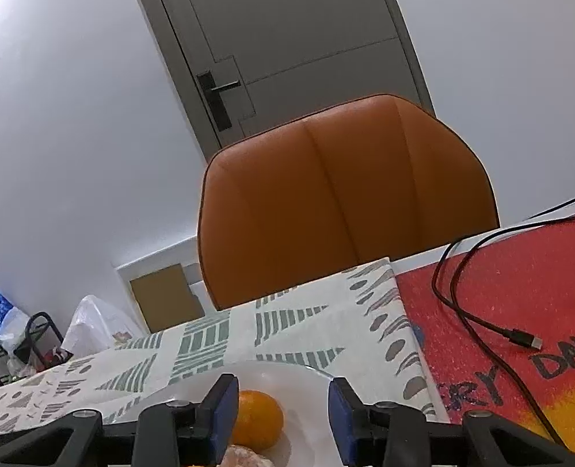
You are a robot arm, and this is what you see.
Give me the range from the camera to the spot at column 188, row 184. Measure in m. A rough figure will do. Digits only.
1.6
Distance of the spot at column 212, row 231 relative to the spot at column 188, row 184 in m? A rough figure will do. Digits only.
1.1
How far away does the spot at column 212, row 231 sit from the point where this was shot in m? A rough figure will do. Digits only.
0.7
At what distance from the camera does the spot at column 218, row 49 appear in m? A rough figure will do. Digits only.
1.5
